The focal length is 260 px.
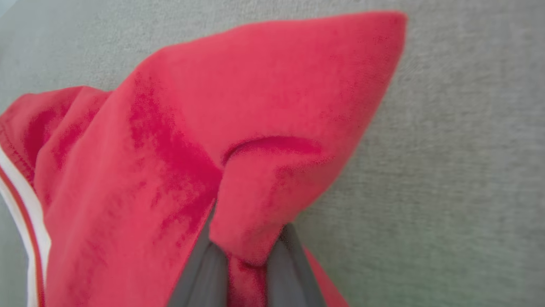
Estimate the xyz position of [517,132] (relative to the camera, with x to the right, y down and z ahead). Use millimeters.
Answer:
(75, -7, 84)

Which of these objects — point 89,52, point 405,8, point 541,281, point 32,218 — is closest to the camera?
point 541,281

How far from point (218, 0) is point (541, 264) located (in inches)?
6.72

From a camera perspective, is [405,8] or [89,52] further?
[89,52]

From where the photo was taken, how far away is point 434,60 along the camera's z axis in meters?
0.095

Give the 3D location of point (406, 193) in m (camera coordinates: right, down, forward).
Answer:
(0.045, 0.013, 0.092)

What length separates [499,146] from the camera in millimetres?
85

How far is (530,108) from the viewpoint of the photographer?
0.083 metres

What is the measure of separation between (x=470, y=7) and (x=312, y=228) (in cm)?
9.8

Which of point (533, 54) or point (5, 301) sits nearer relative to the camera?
point (533, 54)

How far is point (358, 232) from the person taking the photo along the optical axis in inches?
3.79

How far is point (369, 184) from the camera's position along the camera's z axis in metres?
0.097

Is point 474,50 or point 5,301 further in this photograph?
point 5,301

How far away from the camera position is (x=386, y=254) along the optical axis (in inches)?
3.64

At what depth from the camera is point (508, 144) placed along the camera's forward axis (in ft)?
0.276

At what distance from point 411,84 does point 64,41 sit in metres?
0.281

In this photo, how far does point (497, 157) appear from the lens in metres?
0.085

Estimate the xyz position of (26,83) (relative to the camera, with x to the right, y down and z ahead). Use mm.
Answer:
(-246, -70, 236)

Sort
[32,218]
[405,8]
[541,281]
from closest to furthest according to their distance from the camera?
[541,281], [405,8], [32,218]

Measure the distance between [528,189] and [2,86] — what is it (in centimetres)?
43.7

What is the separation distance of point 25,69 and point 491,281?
38.3 cm

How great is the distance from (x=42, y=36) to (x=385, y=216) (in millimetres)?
352

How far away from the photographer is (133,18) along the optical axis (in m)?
0.174
